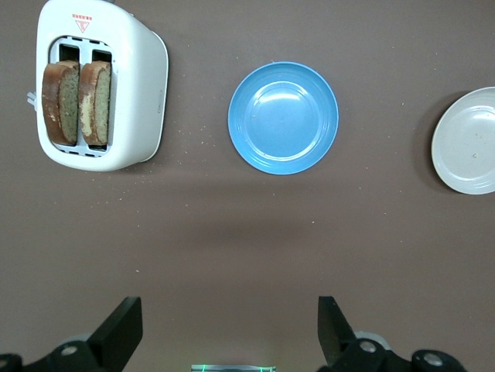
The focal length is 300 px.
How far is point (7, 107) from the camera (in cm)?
54.7
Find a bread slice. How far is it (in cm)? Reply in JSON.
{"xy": [95, 73], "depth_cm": 35.3}
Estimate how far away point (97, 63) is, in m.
0.364
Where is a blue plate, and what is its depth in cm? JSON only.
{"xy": [282, 110], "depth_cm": 55.0}
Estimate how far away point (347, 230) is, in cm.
61.4
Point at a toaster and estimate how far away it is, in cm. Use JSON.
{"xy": [85, 31], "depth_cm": 37.4}
